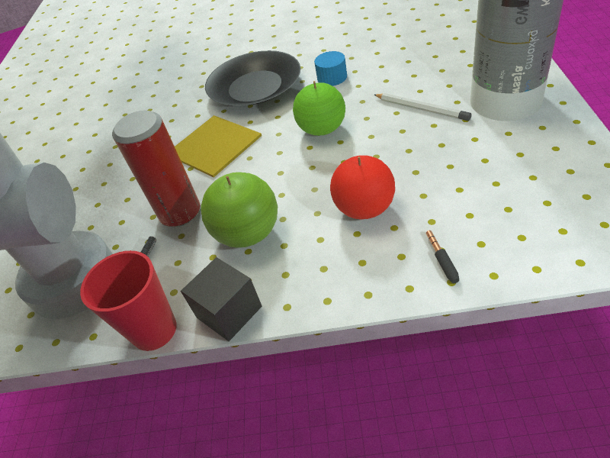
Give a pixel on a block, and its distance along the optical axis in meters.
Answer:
(222, 298), 0.462 meters

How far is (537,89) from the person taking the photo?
1.986ft

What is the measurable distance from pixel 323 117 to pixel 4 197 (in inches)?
14.17

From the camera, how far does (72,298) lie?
1.710ft

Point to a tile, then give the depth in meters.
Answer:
(215, 145), 0.693 meters

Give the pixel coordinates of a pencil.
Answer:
(425, 106)

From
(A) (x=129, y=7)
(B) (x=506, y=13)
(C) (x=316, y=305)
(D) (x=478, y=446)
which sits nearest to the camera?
(C) (x=316, y=305)

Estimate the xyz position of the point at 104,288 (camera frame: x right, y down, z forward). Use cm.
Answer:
(-18.7, 5.6, 47.3)

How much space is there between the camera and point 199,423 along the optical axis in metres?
1.096

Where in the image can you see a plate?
(252, 78)

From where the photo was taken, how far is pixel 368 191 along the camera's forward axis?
51.6 cm

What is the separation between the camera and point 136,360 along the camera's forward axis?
0.493 metres

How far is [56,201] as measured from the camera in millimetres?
487

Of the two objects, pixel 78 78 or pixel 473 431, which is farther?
pixel 473 431

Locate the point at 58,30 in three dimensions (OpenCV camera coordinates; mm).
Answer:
(-517, -416, 1064)

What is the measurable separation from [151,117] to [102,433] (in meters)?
0.868

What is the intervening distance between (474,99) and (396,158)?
0.435ft

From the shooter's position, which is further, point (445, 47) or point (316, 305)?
point (445, 47)

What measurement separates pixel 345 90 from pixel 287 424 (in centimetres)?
69.7

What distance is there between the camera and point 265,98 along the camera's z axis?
0.729m

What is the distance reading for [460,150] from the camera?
2.001 ft
